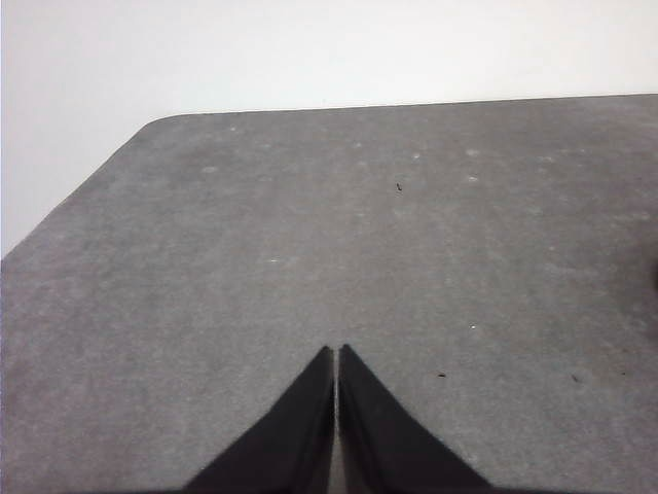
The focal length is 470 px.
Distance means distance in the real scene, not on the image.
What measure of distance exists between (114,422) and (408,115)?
1.782ft

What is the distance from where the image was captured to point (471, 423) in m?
0.237

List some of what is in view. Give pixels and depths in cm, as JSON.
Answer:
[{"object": "desk", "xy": [411, 237], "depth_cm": 38.7}]

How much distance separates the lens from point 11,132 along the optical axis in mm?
690

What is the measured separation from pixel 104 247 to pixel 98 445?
0.657ft

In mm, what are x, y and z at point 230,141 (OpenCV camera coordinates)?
(-136, -136, 600)

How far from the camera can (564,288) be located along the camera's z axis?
1.062ft

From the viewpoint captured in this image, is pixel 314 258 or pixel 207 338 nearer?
pixel 207 338

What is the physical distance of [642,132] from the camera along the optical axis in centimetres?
56.7

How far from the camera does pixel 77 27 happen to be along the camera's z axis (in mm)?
624

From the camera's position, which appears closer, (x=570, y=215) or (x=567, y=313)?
(x=567, y=313)

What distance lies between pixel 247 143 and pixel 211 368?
377 mm

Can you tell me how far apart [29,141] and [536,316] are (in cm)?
73.7

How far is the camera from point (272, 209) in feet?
1.430

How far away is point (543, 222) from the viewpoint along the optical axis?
398mm

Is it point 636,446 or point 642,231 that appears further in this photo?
point 642,231

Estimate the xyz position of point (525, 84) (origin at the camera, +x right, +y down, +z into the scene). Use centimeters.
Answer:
(27.3, -23.5, 67.8)

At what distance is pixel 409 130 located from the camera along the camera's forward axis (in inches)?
23.98
